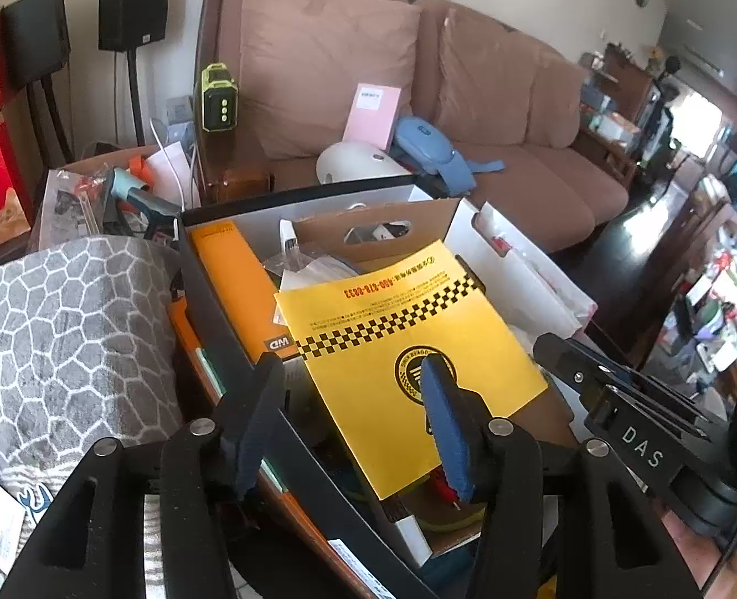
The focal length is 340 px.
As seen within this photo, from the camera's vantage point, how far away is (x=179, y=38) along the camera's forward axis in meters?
0.677

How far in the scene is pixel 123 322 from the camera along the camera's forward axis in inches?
9.19

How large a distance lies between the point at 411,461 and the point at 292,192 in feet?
0.778

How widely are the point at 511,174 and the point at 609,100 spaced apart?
1.864 metres

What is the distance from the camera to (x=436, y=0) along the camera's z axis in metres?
0.827

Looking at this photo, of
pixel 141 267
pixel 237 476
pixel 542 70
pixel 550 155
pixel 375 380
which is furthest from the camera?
pixel 550 155

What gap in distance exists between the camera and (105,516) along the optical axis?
43 millimetres

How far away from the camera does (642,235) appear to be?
7.429 feet

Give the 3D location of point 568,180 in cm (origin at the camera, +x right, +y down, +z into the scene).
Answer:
(83.1, -46.8, 117.3)

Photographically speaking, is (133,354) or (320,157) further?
(320,157)

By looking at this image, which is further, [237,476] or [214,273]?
[214,273]

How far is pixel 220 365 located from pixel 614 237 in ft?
8.927

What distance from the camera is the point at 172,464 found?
0.060 meters

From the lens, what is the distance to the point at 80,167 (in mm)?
517

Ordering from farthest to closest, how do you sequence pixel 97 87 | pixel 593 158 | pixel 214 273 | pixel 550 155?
1. pixel 593 158
2. pixel 550 155
3. pixel 97 87
4. pixel 214 273

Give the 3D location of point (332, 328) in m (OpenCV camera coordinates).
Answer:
(-0.020, 0.016, 0.189)

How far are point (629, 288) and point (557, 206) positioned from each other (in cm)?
124.5

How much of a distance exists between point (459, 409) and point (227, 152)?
50.3 cm

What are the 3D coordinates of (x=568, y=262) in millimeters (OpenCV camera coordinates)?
(1106, -181, 1649)

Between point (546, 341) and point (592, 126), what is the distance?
7.279 feet

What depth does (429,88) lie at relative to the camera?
3.203 ft

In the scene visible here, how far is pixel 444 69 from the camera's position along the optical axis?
0.953 m

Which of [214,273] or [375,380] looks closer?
[375,380]
